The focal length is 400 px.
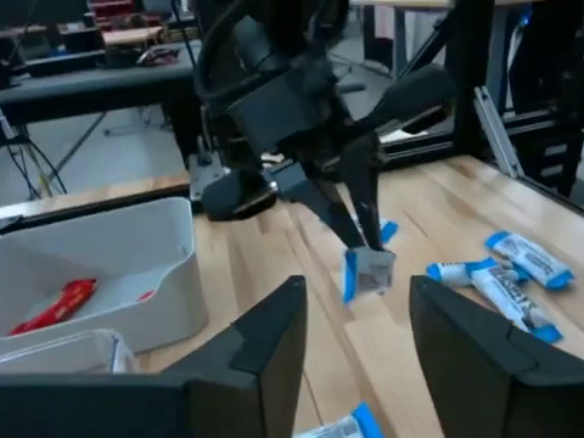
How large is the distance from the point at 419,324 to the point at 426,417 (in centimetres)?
20.8

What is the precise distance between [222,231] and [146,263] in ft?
0.337

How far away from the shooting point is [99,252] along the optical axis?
434 mm

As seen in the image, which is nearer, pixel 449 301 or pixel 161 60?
pixel 449 301

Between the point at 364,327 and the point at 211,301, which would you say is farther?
the point at 211,301

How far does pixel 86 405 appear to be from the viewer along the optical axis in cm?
3.7

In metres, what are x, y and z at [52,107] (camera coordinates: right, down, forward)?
(-0.475, -0.222, 0.823)

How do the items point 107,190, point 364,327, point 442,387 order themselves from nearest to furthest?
point 442,387 → point 364,327 → point 107,190

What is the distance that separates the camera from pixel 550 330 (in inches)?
11.76

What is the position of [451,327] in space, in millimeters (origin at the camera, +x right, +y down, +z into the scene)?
(32, 21, 75)

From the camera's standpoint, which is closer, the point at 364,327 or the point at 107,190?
the point at 364,327

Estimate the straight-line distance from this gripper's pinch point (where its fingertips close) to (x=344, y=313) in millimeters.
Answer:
260

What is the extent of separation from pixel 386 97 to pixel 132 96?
715 mm

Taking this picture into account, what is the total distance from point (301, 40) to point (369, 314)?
233 millimetres

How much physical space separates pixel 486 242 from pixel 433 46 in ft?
0.979

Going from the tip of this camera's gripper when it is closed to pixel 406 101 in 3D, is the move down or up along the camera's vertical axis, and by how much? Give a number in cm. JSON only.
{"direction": "up", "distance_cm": 9.2}

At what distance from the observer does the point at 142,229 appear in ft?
1.424

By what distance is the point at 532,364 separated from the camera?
5.7 cm

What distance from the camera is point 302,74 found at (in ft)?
0.709

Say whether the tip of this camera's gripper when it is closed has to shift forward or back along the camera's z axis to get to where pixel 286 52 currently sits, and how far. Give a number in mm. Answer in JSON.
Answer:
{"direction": "forward", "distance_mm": 141}

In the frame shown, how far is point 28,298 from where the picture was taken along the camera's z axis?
419 mm

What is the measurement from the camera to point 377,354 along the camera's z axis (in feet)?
1.022

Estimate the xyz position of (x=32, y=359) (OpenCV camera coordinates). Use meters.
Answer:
(-0.148, 0.080, 0.235)

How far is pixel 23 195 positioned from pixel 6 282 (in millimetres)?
3074

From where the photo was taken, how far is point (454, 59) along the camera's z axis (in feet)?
1.828

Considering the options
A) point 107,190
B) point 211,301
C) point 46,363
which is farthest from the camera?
point 107,190

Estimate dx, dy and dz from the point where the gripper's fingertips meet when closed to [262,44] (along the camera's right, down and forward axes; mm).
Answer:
(-37, -130, 142)
